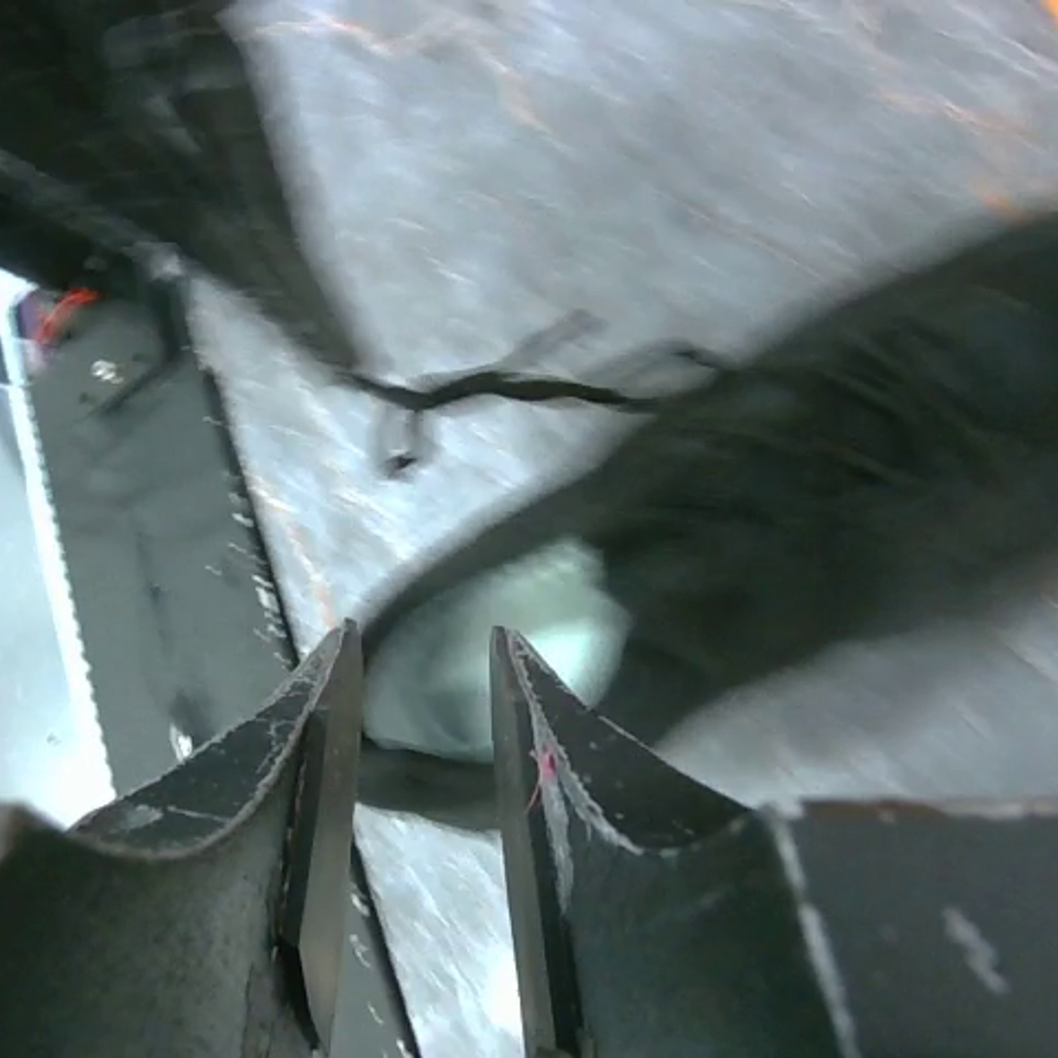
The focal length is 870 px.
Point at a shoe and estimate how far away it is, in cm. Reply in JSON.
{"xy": [937, 428], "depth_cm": 19.0}
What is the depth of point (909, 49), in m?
0.28
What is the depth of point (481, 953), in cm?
31.1
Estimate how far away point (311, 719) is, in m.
0.10
